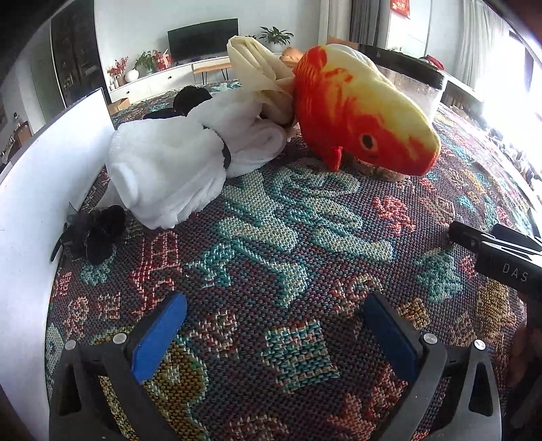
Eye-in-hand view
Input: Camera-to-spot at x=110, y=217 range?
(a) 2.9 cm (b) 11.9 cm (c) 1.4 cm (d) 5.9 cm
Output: b
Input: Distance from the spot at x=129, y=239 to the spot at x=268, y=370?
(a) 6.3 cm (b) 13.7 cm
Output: b
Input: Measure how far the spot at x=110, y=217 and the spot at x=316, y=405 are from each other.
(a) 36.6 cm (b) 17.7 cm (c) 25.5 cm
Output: b
